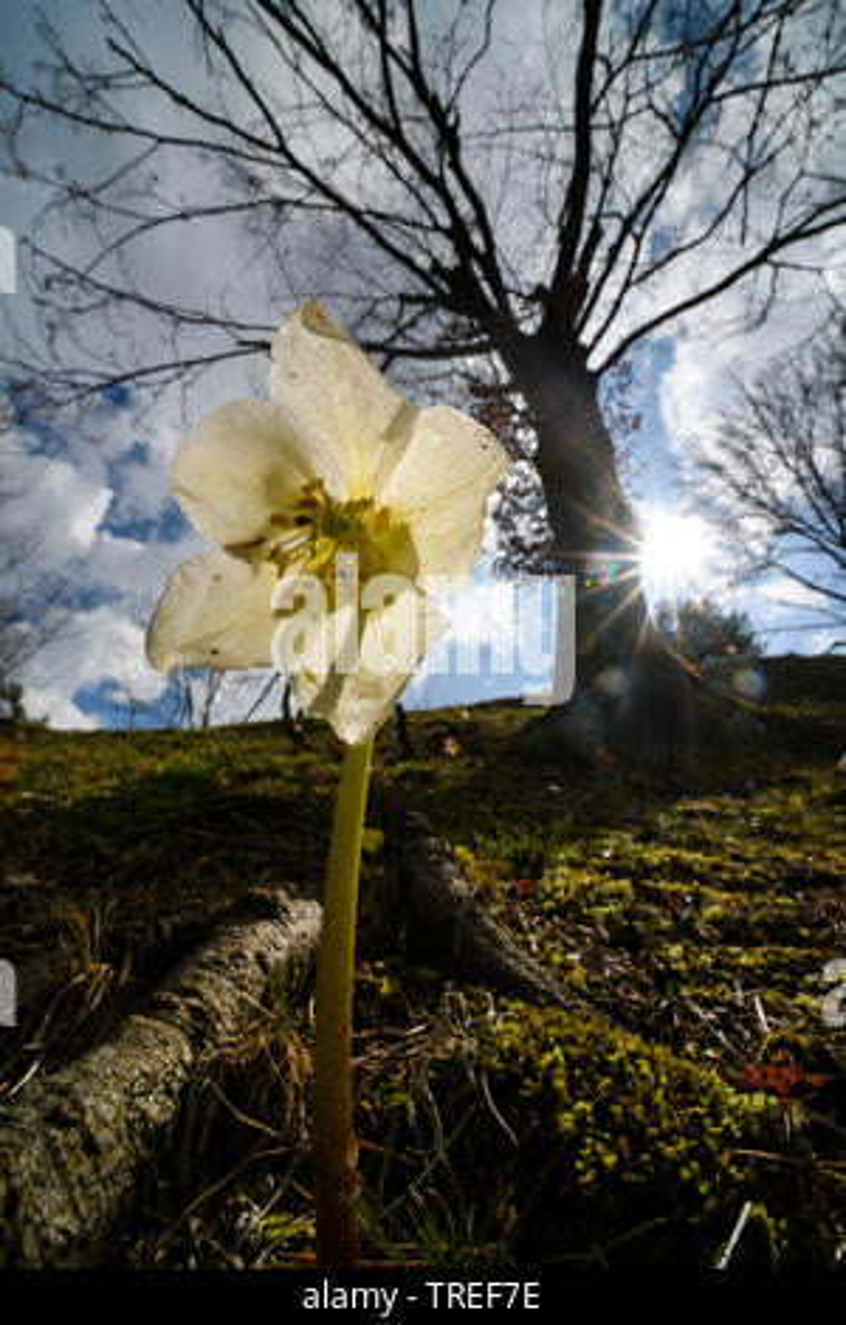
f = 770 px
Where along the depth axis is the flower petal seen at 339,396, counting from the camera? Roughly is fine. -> 6 inches
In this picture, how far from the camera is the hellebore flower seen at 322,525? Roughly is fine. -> 7 inches
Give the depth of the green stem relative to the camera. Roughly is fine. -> 6 inches
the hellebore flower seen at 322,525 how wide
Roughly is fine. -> 3 inches
